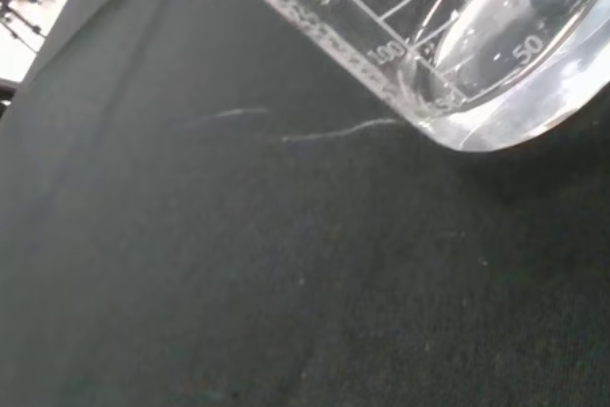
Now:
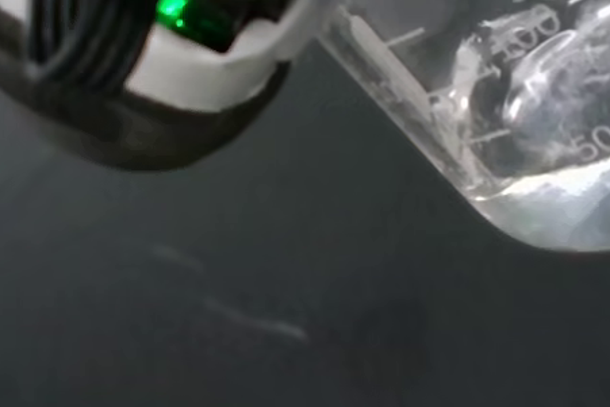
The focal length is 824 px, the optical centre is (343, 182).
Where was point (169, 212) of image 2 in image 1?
[224, 79]
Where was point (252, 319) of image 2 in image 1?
[325, 137]
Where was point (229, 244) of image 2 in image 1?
[287, 76]
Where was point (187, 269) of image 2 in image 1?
[250, 123]
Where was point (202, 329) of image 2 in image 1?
[275, 172]
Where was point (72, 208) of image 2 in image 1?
[138, 124]
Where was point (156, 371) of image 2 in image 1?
[237, 236]
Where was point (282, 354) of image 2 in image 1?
[364, 156]
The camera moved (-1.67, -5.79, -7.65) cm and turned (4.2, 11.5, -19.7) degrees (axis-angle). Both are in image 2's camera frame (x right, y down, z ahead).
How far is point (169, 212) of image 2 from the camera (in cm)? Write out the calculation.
In image 1: (224, 79)
Lens distortion: small
With the camera's turn undone = (224, 79) rotated by (-4.2, -11.5, 19.7) degrees = (87, 71)
Shift in y = 71 - 212 = -141 px
Pixels from centre = 71 - 182 = -111 px
Depth = (focal length * move down - pixels from centre * move ahead) / shift = (824 * (-5.79) - (-111) * (-7.65)) / (-141) = (-4770.96 - 849.15) / (-141) = -5620.11 / (-141) = 39.9 cm
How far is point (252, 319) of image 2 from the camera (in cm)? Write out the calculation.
In image 1: (325, 137)
Lens distortion: small
With the camera's turn undone = (325, 137) rotated by (-4.2, -11.5, 19.7) degrees = (166, 164)
Shift in y = 164 - 319 = -155 px
Pixels from centre = 164 - 182 = -18 px
Depth = (focal length * move down - pixels from centre * move ahead) / shift = (824 * (-5.79) - (-18) * (-7.65)) / (-155) = (-4770.96 - 137.7) / (-155) = -4908.66 / (-155) = 31.7 cm
